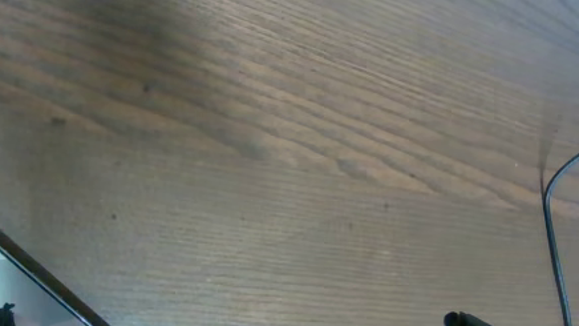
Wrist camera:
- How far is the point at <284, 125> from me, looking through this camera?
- 31.7 cm, roughly.
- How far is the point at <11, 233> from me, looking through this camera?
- 21.6 cm, roughly.
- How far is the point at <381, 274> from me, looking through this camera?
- 33.5 cm, roughly.
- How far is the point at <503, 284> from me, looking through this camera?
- 40.1 cm, roughly.
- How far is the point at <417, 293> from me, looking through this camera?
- 35.0 cm, roughly.
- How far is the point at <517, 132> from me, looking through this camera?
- 45.3 cm, roughly.
